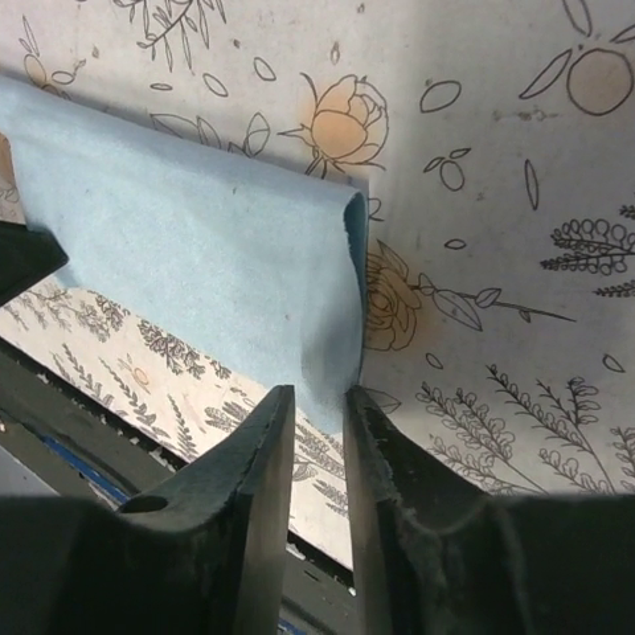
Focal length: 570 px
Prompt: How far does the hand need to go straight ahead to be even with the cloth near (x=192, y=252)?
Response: 3.5 centimeters

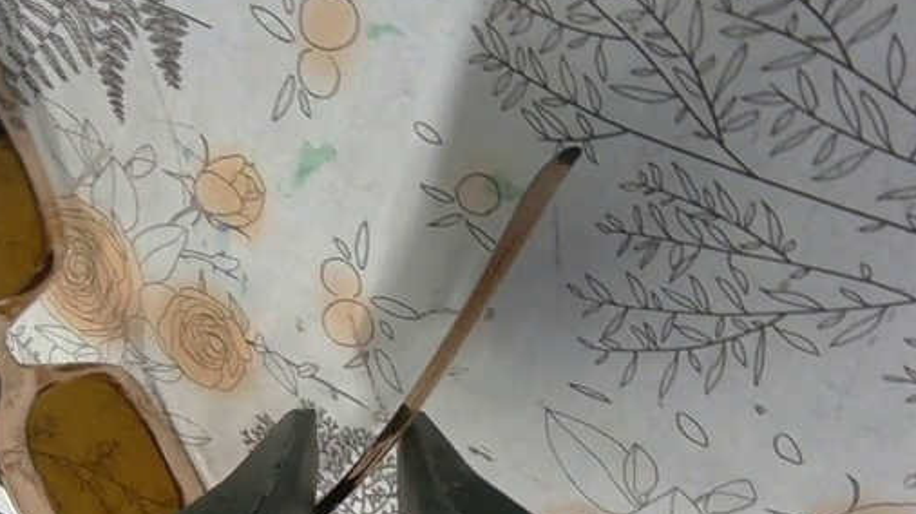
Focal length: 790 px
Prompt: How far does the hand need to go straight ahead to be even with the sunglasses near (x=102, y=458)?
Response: 3.7 centimeters

